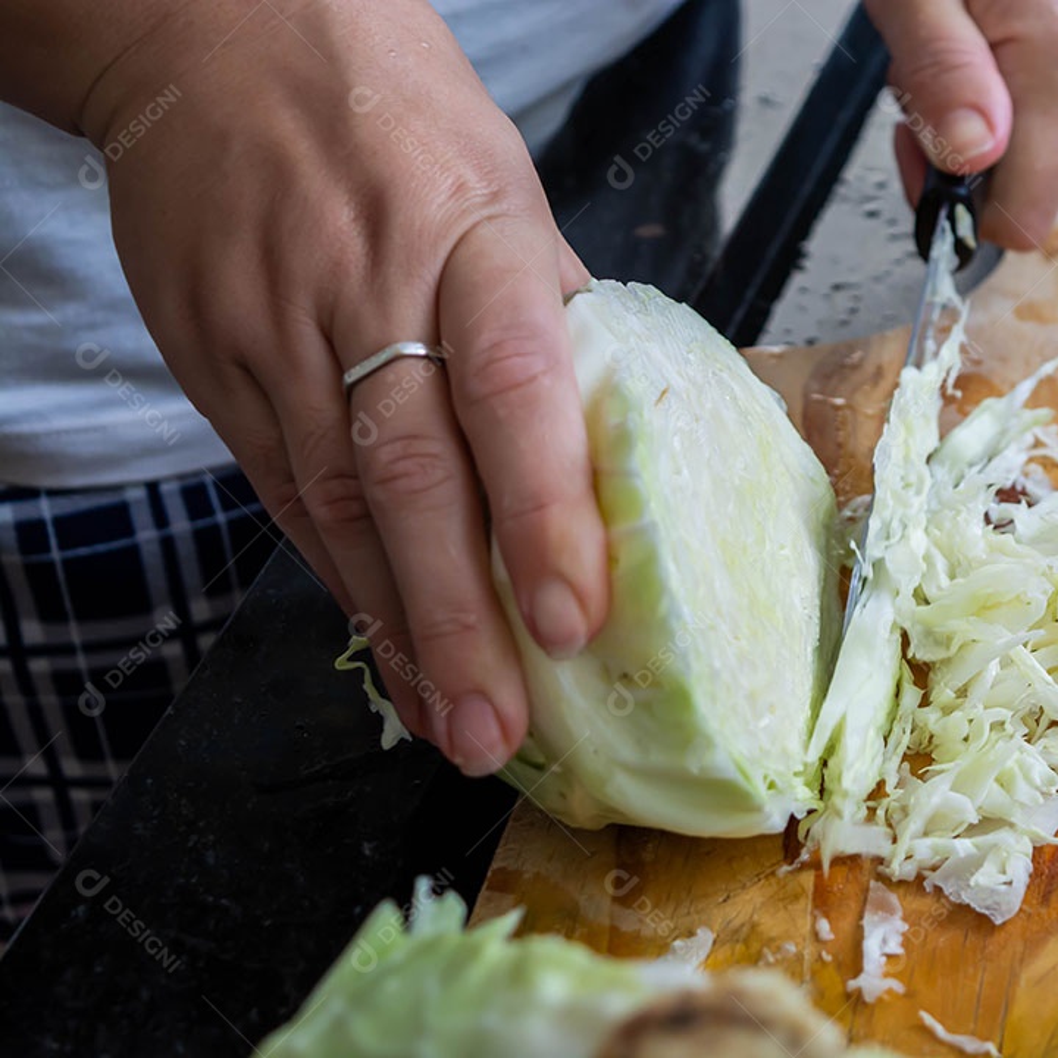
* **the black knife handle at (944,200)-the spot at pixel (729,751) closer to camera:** The spot at pixel (729,751).
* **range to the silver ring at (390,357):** 0.371 meters.
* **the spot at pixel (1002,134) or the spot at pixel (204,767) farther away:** The spot at pixel (1002,134).
